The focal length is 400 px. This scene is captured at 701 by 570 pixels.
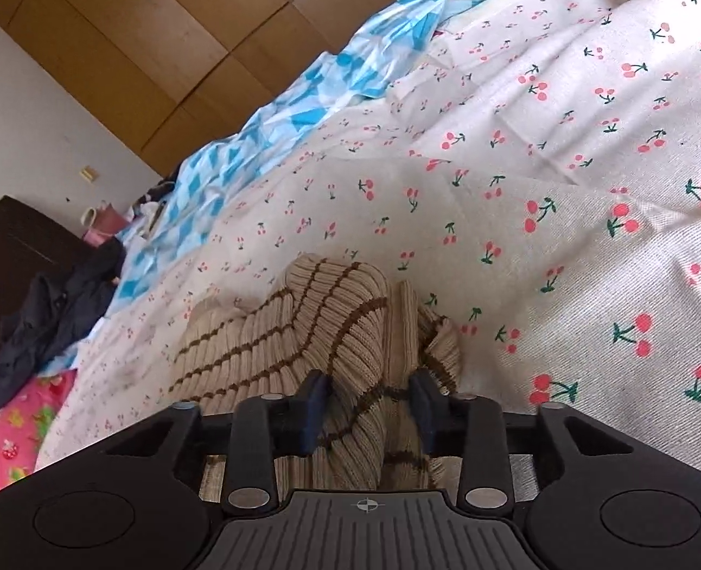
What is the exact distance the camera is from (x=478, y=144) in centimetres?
25.5

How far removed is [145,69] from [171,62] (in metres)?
0.16

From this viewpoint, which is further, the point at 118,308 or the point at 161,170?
the point at 161,170

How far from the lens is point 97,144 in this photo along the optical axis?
1865 millimetres

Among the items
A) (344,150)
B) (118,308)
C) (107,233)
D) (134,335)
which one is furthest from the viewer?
(107,233)

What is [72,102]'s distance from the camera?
179.2 cm

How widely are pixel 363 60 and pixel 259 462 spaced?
696 millimetres

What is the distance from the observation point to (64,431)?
541 mm

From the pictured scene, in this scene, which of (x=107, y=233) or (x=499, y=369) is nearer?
(x=499, y=369)

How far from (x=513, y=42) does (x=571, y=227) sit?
28.2cm

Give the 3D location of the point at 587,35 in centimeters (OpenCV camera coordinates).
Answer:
(15.5, -16.6, 19.7)

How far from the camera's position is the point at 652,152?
0.436 ft

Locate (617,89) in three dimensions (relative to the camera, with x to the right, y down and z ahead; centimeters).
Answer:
(15.8, -11.7, 18.2)

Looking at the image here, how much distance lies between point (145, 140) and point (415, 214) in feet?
7.74

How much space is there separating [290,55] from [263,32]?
0.633ft

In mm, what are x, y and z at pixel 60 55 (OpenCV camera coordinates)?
(-1692, -1307, 1603)

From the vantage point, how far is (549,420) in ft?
0.25

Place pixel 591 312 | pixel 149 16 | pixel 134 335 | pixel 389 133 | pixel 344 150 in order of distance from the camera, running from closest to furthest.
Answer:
pixel 591 312 → pixel 344 150 → pixel 389 133 → pixel 134 335 → pixel 149 16

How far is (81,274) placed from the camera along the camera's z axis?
2.891ft

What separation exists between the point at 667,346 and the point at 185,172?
3.891 ft

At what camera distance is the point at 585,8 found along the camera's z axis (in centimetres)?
25.8

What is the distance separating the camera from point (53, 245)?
3.966 ft

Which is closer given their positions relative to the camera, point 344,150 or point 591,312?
point 591,312
